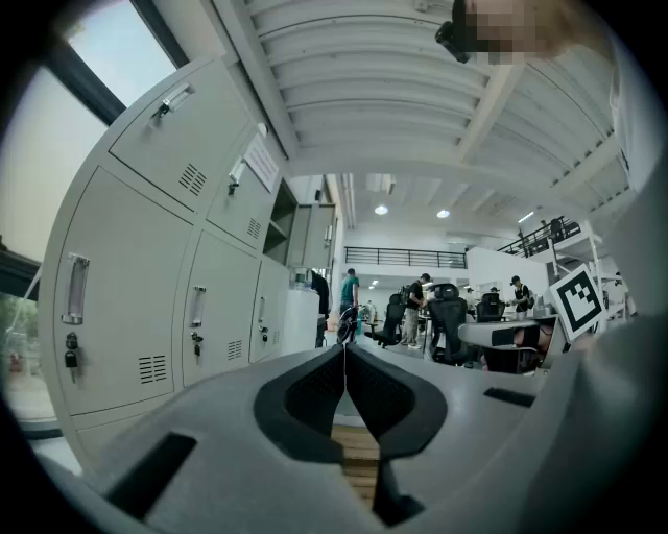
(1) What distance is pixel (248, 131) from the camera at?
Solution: 0.43 m
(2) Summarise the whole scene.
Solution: A wide fisheye view shows a bright, open workspace with a white ribbed ceiling, and a gripper with black fingers at the bottom. Grey metal lockers with keys in their locks line the left side. In the background, several people stand near black office chairs and desks, with a railed upper level behind them.
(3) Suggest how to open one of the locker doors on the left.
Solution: Turn its key, then pull the handle gently.
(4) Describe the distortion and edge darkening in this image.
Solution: Strong fisheye curvature with dark, vignetted corners.
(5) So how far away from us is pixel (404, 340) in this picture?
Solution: 3.47 m
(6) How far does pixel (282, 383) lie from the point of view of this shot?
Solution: 0.06 m
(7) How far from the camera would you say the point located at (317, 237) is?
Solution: 0.90 m
